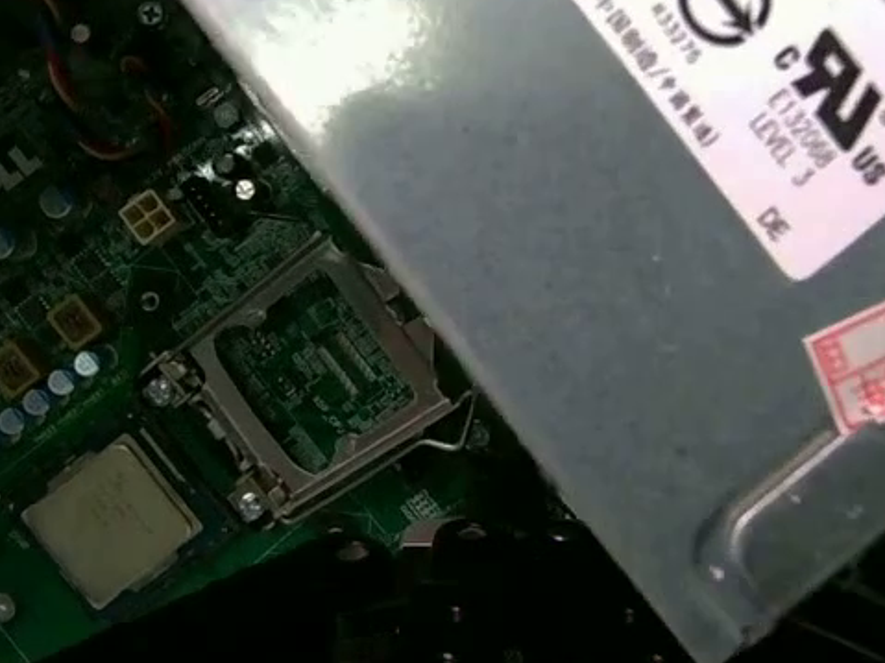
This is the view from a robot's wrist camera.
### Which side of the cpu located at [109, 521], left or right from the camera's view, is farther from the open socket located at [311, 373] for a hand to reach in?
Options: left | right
left

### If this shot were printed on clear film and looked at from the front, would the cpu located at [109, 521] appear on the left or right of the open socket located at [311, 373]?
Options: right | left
left

